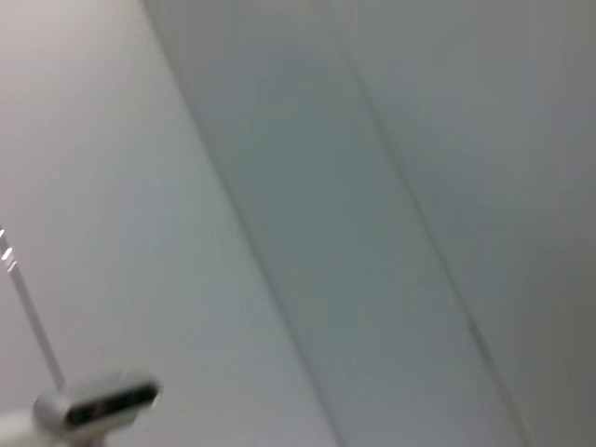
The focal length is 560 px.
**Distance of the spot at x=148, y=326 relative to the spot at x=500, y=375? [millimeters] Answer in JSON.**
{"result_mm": 520}

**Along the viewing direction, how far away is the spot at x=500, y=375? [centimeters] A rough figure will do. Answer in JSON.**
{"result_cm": 61}

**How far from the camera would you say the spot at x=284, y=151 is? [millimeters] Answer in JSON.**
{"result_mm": 800}

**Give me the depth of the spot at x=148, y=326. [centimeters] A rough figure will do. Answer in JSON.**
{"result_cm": 87}

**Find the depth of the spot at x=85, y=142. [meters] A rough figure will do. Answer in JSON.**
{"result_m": 0.88}

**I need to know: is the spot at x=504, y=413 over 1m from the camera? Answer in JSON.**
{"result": false}

